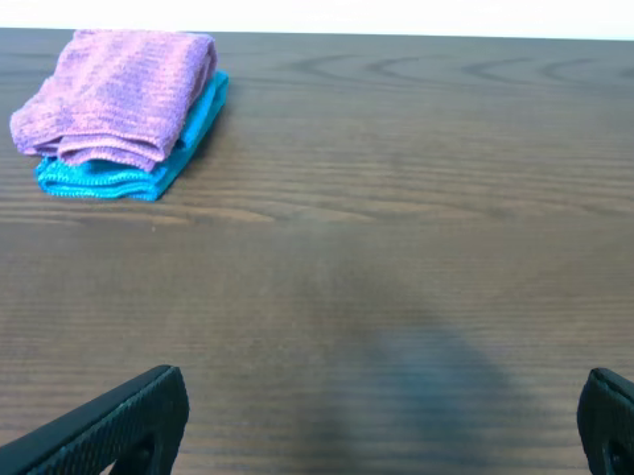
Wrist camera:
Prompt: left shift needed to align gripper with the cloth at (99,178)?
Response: Yes.

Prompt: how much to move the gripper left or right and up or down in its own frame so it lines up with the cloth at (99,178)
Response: Go 8.0 inches to the left and 1.0 inches down.

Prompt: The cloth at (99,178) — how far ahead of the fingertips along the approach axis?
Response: About 8.9 inches, forward only.

